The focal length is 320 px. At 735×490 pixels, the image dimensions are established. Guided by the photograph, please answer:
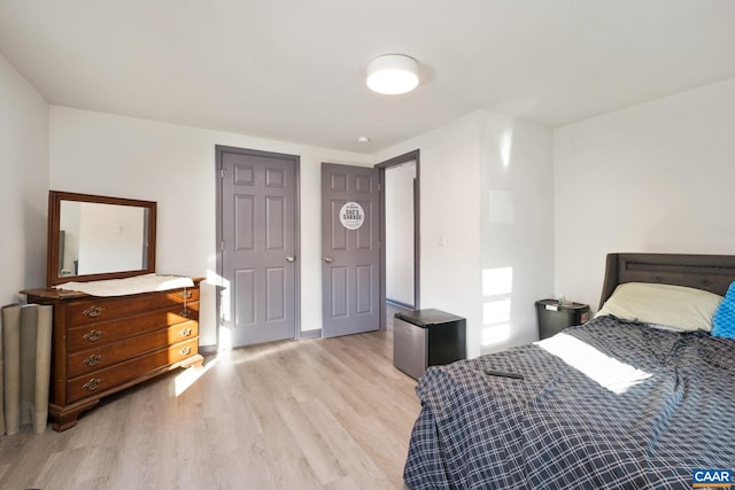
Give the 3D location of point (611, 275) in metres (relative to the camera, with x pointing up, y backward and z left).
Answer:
(-0.26, -2.72, -2.08)

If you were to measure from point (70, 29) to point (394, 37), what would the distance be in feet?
5.73

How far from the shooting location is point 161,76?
2.21 meters

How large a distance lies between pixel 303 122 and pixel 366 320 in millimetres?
2460

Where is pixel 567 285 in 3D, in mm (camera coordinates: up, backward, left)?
(-400, -3184, -1995)

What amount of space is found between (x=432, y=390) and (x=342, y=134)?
2.72 metres

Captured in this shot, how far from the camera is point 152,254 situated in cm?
295

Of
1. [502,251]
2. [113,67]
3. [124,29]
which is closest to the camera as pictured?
[124,29]

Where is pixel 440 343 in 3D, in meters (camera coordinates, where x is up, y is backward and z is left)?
(-0.84, -2.72, -0.62)

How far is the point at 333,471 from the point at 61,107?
3473 mm

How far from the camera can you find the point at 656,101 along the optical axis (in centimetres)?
260

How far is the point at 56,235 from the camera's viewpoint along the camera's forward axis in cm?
233

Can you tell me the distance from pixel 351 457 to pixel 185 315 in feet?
6.19

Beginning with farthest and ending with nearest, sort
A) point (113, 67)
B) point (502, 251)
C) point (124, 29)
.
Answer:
point (502, 251), point (113, 67), point (124, 29)

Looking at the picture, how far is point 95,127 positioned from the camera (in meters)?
2.78

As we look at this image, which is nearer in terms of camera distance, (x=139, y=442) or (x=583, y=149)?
(x=139, y=442)

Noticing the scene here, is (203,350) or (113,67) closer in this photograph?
(113,67)

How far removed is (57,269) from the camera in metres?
2.34

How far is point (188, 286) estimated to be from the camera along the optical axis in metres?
2.73

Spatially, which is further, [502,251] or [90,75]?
[502,251]

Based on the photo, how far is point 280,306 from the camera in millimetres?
3686

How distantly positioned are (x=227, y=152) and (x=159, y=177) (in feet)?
2.30

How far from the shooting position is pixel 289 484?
61.2 inches
